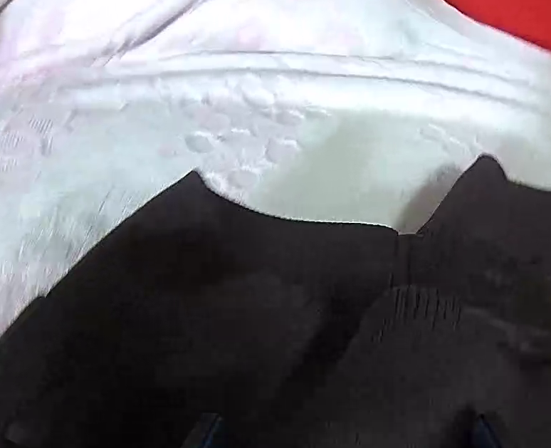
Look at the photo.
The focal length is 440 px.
<question>Where along the depth axis is the white bedspread at 63,159, counting from the camera, in millimeters?</question>
<answer>236</answer>
